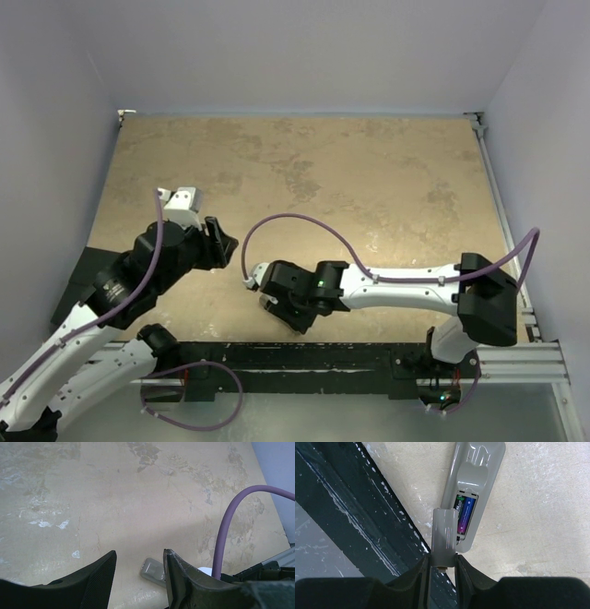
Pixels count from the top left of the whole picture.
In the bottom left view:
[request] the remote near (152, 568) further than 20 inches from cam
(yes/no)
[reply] No
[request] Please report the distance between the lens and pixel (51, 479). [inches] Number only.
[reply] 13.1
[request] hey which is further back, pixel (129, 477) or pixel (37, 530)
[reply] pixel (129, 477)
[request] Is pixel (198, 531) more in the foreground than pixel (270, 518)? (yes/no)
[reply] Yes
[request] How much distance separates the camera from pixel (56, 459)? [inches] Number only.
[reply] 13.6
